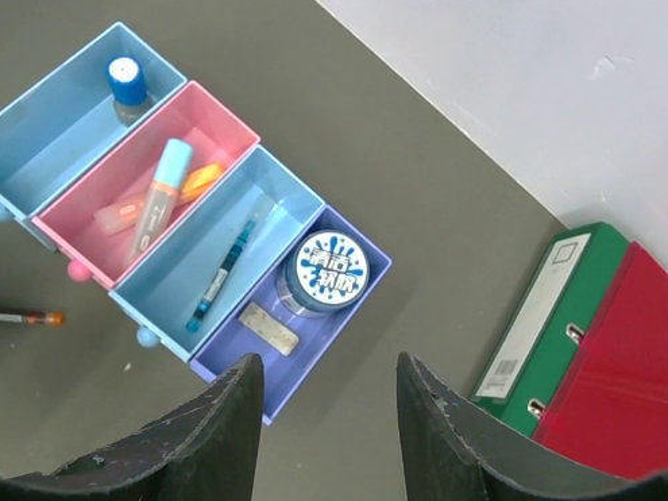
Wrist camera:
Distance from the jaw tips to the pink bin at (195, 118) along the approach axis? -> Roughly 34.4 cm.
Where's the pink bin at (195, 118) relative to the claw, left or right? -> Left.
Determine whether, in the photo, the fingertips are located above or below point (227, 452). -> Above.
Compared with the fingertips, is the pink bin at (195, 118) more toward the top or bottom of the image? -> Top.
